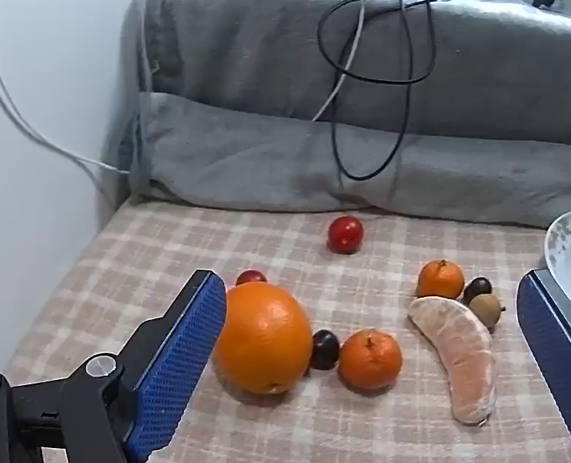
Q: Pick the farther one: point [138, 261] or point [253, 100]. Answer in a sentence.
A: Point [253, 100] sits farther back.
Q: how far is it point [97, 193] to point [253, 100]
Answer in a sentence.
A: My estimate is 19.2 centimeters.
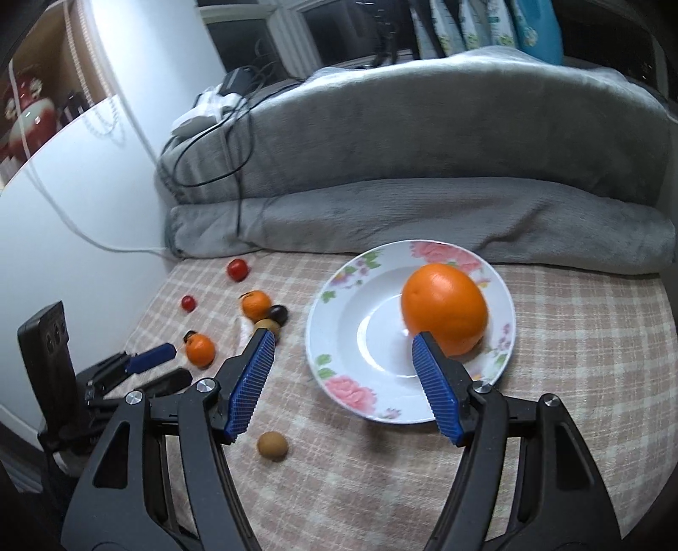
Q: Pick the farther one: point [126, 199] or point [171, 204]. Answer in a sentence.
A: Point [171, 204] sits farther back.
Q: how far is it point [459, 385] to point [266, 240]
Answer in a sentence.
A: My estimate is 34.0 centimeters.
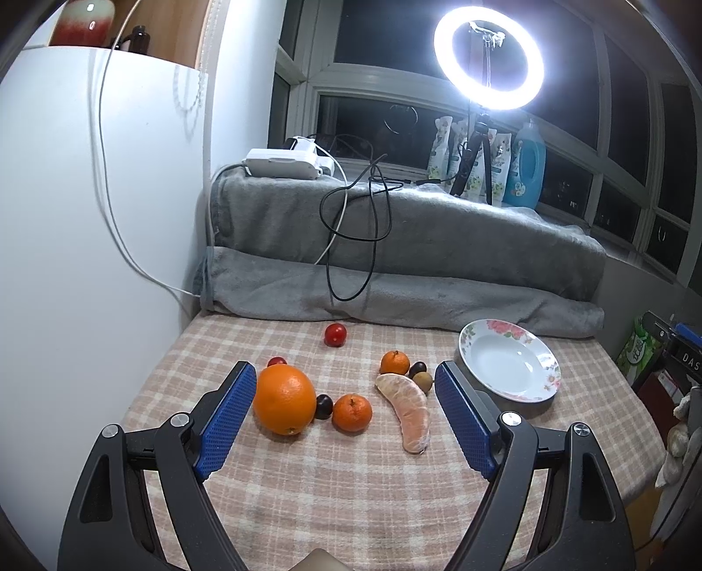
Q: Pick the farther one: point [508, 406] or point [238, 286]. Answer in a sentence.
A: Point [238, 286] sits farther back.
Q: how far is it point [359, 179] to point [303, 70]
Answer in a sentence.
A: My estimate is 85.2 centimeters.
